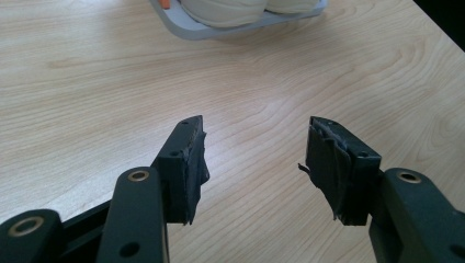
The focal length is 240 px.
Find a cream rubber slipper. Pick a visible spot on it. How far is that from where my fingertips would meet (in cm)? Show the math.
Where the fingertips would meet: at (253, 135), depth ~ 11.2 cm
Cream rubber slipper: at (217, 13), depth ~ 21.8 cm
Forward = object depth - fingertip depth = 21.8 - 11.2 = 10.6 cm
Right of the fingertips ~ -2.4 cm
Down from the fingertips ~ -11.0 cm
Straight-line distance = sqrt(forward**2 + right**2 + down**2) = sqrt(10.6**2 + (-2.4)**2 + (-11.0)**2) = 15.5 cm
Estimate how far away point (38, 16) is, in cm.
18.6
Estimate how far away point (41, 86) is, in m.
0.163
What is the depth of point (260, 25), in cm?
27.4
